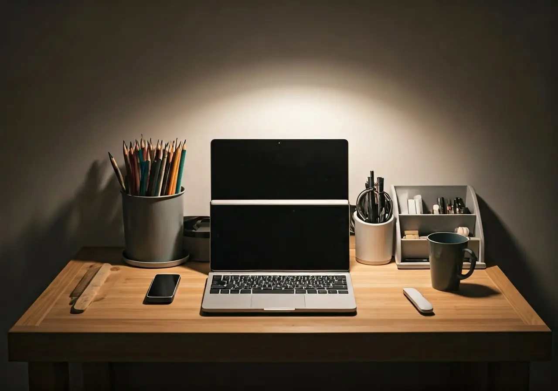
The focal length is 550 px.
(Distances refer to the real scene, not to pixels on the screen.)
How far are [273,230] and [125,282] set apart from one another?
1.28 feet

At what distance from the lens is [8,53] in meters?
1.56

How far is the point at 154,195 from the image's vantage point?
142cm

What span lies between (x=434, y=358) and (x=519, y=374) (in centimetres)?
21

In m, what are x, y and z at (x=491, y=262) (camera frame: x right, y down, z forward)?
(0.58, 0.18, 1.49)

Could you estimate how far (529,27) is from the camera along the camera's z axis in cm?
155

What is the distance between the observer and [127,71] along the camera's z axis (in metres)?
1.57

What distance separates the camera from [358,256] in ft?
4.91

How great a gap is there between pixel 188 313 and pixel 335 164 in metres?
0.54

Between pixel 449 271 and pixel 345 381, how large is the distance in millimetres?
627

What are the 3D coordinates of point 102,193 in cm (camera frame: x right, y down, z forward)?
(-53, -1, 164)

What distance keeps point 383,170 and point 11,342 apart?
3.47 feet

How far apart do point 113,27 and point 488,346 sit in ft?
4.14

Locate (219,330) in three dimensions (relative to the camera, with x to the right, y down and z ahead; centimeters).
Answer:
(-12, 27, 111)

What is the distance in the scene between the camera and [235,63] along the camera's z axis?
1.57 m

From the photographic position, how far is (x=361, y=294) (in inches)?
50.6

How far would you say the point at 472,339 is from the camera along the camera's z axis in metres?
1.10

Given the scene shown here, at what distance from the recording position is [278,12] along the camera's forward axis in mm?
1546
